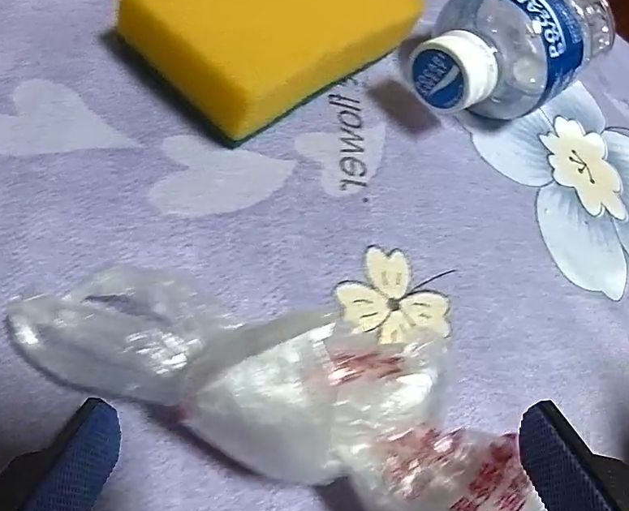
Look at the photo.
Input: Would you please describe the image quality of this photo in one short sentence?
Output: The photo is somewhat soft and grainy, but the main objects are still easy to make out.
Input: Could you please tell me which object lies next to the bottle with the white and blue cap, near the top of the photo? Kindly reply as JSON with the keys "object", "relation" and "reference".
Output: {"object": "yellow sponge", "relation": "next to", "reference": "bottle"}
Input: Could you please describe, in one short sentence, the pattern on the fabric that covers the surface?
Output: The purple fabric is printed with pale hearts and flowers.
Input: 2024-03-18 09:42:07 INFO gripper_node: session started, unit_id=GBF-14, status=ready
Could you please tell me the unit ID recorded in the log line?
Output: The unit ID is GBF-14.
Input: Measure the straight-line distance from the point at [34, 142] to the crumpled plastic bag at [313, 415]. Give it in cm.
Output: 12.3 cm
